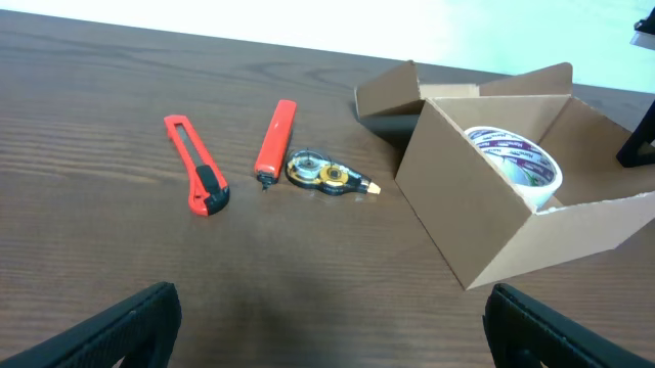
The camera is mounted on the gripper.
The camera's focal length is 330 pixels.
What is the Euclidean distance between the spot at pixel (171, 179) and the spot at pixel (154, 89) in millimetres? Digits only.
170
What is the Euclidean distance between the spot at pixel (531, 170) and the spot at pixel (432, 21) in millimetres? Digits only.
380
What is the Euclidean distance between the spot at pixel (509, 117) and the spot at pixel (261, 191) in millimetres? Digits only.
267
